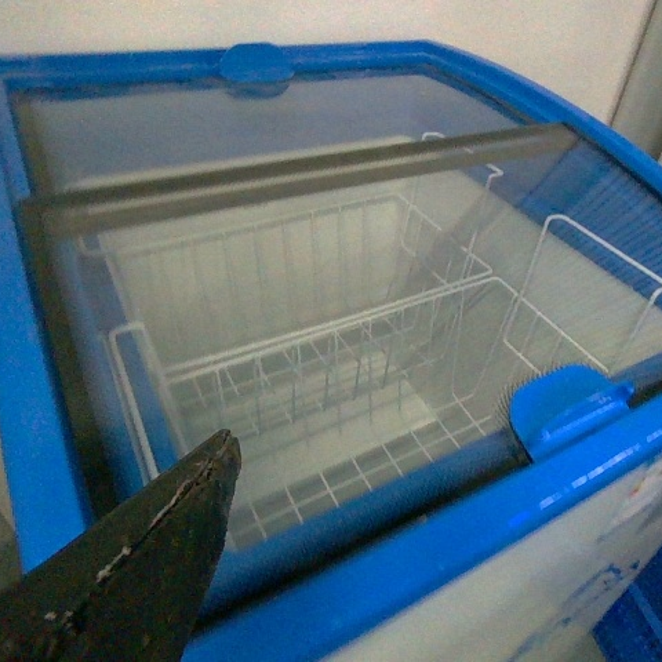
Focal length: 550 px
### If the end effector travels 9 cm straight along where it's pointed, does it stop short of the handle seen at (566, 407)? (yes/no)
yes

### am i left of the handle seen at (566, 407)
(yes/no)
yes

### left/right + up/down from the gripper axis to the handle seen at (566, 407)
right 8.2 cm; down 12.1 cm

